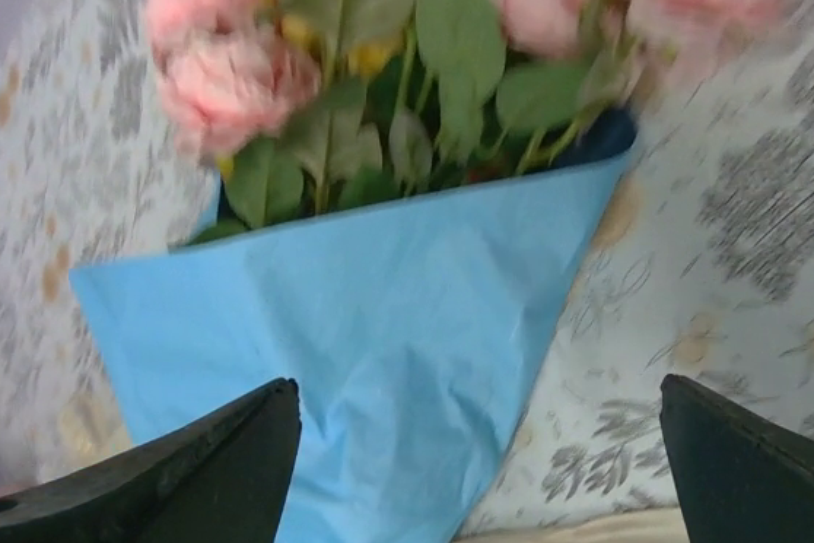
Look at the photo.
<question>To spot the peach bloom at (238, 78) near the beginning of an edge-to-edge sweep of the photo, should the sweep begin at the right or left edge?</question>
<answer>left</answer>
<question>Suppose the photo fades out column by column, beginning on the right. Is the peach bloom gone before the middle of the picture?</question>
<answer>no</answer>
